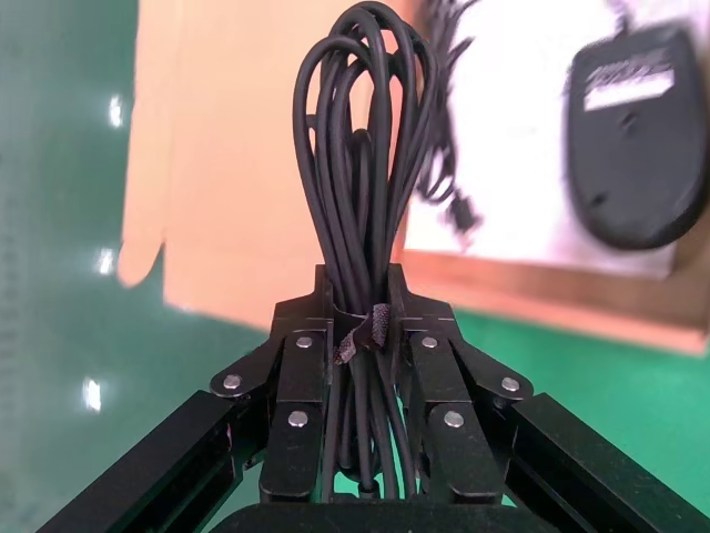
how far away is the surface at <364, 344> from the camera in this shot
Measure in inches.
About 5.9 in from the camera.
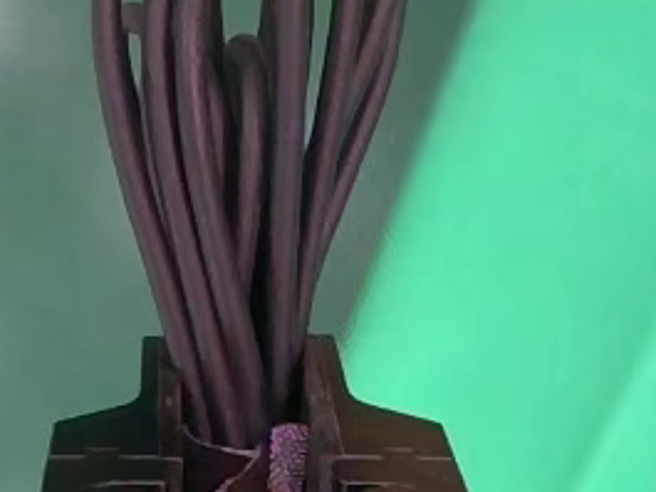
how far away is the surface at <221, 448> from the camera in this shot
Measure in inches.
About 5.8 in from the camera.
